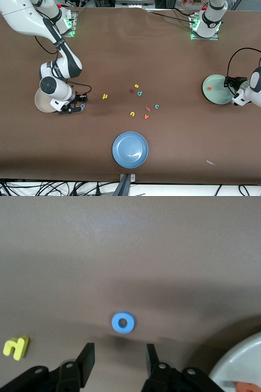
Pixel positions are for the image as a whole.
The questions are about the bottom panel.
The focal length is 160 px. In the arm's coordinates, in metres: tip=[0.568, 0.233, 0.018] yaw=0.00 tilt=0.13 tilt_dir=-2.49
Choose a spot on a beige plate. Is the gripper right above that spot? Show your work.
Beige plate: pixel (244, 363)
Spot straight below the gripper: (124, 340)
Error right in the picture: about 0.135 m
Error up in the picture: about -0.019 m
Picture right, in the arm's axes = (cos(yaw), sin(yaw)) = (cos(0.00), sin(0.00)) = (1.000, 0.000)
Picture up, in the arm's axes = (-sin(yaw), cos(yaw)) = (0.000, 1.000)
Move = error right * picture right + error up * picture up = 0.135 * (1.000, 0.000) + (-0.019) * (0.000, 1.000) = (0.135, -0.019) m
Target = tip + move = (0.568, 0.233) + (0.135, -0.019) = (0.703, 0.214) m
Length of the move = sqrt(0.135^2 + (-0.019)^2) = 0.136 m
Lined up (within 0.02 m)? 0.136 >= 0.02, so no
